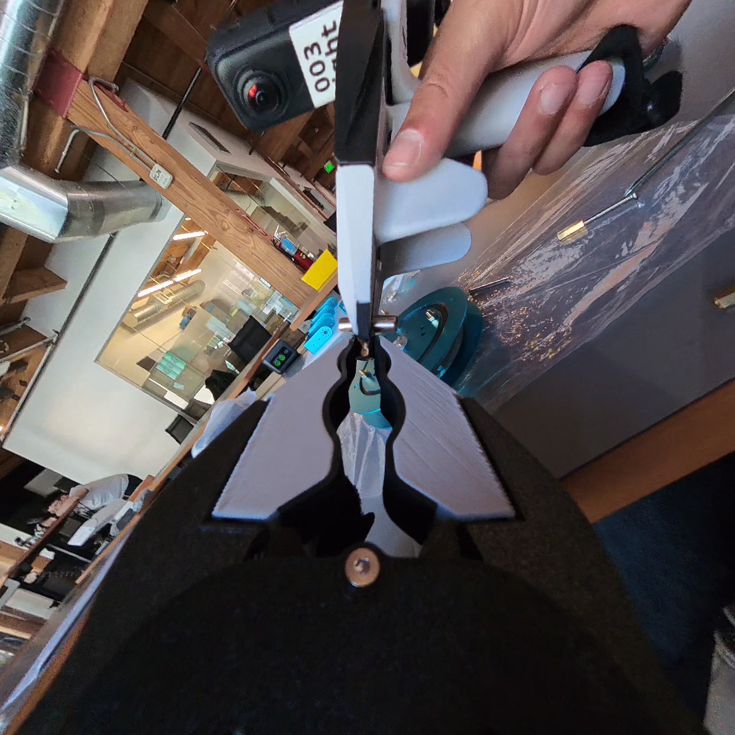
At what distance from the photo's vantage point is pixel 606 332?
13.6 centimetres

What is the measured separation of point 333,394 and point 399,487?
37 millimetres

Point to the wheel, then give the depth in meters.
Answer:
[437, 330], 0.206 meters

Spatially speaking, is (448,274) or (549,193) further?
(448,274)

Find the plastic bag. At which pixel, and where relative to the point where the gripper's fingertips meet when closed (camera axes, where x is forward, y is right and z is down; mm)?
[596, 286], offset (5, 117, -27)

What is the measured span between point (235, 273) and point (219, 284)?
0.301m

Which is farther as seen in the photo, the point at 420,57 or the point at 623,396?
the point at 420,57

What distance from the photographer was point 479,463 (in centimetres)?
7.4

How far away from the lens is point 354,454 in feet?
0.781

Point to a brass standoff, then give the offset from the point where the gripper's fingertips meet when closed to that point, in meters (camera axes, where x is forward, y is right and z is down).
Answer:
(570, 232), offset (0.047, 0.132, -0.073)

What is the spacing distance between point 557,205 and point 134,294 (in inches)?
210.42

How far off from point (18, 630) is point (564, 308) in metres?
8.068

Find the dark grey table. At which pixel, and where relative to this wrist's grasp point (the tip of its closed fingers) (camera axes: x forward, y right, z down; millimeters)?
(656, 338), offset (-35, 110, 3)

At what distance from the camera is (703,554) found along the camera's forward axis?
11.2 cm

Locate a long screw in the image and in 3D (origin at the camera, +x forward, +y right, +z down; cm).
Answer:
[608, 211], at (18.6, 14.6, -9.5)

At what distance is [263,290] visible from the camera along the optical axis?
444.7 centimetres

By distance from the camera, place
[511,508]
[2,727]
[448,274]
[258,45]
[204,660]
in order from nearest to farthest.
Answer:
[204,660], [511,508], [258,45], [448,274], [2,727]

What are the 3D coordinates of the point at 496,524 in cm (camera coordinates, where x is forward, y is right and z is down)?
(6.2, 2.6, 3.2)

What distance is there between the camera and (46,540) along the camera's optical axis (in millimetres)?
2965

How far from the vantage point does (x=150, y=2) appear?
8.331 feet

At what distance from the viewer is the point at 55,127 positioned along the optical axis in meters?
2.216

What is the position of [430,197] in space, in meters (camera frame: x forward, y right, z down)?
(0.123, 0.025, -0.068)
